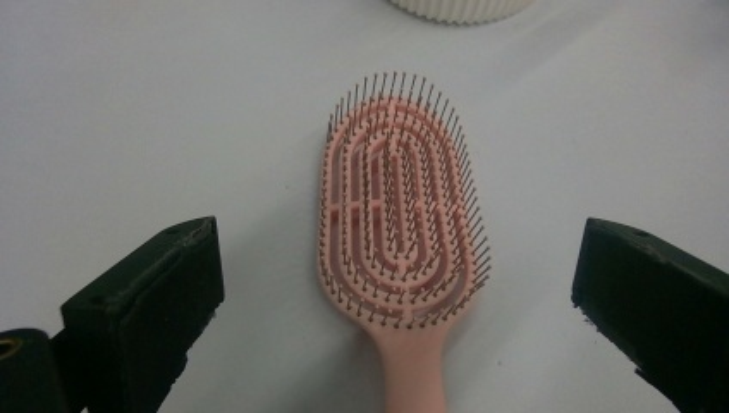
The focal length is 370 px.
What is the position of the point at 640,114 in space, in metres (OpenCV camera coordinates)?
(0.170, -0.057, 0.228)

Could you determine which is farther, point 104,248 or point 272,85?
point 272,85

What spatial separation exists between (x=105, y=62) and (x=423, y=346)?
0.247 meters

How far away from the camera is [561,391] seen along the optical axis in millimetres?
151

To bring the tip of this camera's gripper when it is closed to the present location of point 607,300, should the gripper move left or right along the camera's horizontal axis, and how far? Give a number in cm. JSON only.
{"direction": "right", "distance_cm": 4.4}

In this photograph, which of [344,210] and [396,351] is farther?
[344,210]

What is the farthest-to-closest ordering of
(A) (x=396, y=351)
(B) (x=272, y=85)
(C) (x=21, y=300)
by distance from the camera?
(B) (x=272, y=85), (C) (x=21, y=300), (A) (x=396, y=351)

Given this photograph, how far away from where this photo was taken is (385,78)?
233mm

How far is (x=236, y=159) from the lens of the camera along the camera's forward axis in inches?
7.82

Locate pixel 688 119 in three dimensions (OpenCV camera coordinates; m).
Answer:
(0.199, -0.054, 0.228)

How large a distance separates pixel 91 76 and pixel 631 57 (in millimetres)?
350

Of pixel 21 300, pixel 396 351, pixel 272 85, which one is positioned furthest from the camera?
pixel 272 85

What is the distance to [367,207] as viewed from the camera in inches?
6.81

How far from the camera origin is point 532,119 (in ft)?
0.727

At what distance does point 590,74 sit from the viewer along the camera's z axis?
24.3cm

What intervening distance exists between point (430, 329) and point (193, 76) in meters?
0.200

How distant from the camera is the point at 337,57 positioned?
0.240 metres

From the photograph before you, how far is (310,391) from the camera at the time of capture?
5.79 inches

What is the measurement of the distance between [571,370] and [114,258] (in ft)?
0.677

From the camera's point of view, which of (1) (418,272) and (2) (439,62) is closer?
(1) (418,272)

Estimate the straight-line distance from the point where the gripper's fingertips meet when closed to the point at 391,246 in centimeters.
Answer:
5.0

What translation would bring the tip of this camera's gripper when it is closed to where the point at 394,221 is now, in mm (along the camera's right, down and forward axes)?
(4, -1, 57)

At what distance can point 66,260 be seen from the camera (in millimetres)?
167

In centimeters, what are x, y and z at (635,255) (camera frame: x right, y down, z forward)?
(5.5, 1.0, 7.5)

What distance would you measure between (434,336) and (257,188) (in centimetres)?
11.2

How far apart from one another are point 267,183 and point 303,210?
25 millimetres

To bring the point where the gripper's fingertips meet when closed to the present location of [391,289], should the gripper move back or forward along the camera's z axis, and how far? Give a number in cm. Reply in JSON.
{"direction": "forward", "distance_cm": 3.9}
